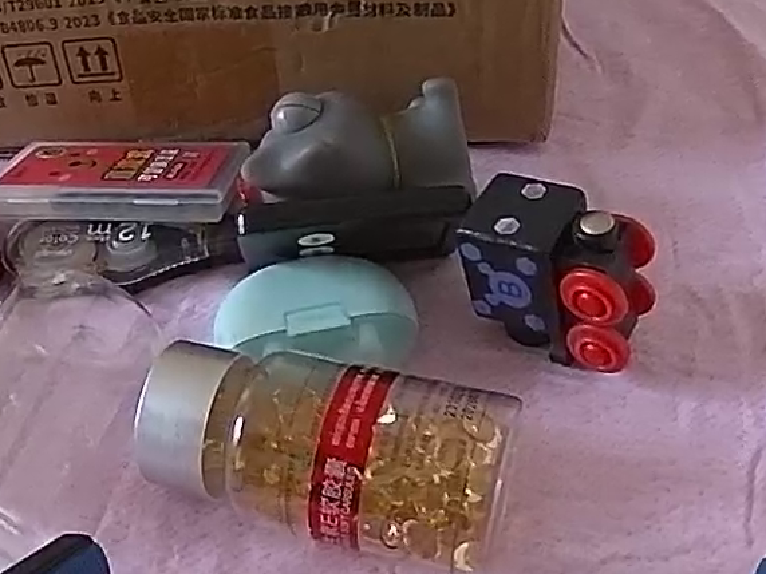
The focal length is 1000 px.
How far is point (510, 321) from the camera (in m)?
0.29
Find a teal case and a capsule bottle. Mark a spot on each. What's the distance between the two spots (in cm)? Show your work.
Teal case: pixel (315, 313), depth ≈ 28.1 cm
Capsule bottle: pixel (335, 440), depth ≈ 22.7 cm
Difference in the image plane ≈ 3.1 cm
Depth difference = 28.1 - 22.7 = 5.4 cm
Straight-line distance = sqrt(difference in the image plane^2 + depth difference^2) = sqrt(3.1^2 + 5.4^2) = 6.2 cm
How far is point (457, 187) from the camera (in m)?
0.29
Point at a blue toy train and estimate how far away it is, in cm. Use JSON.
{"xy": [556, 273], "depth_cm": 26.9}
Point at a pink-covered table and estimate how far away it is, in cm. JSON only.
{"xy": [737, 233], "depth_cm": 33.6}
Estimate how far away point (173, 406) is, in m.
0.24
